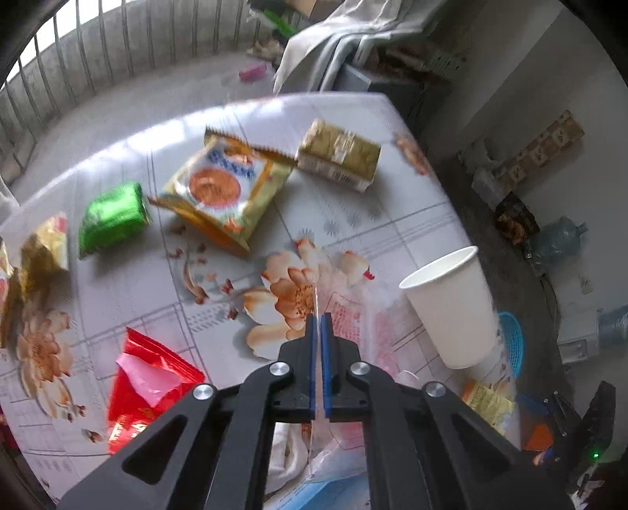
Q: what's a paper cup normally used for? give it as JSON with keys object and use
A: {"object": "paper cup", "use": "holding drinks"}
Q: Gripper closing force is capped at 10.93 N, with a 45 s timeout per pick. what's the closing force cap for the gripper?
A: The gripper closing force is capped at 10.93 N.
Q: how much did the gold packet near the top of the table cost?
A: Can't tell from the photo.
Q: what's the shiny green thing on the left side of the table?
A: It's a small green foil-like packet.
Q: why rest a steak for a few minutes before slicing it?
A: Resting helps the meat hold on to its juices when it's cut.
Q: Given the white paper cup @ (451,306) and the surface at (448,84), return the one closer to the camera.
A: the white paper cup @ (451,306)
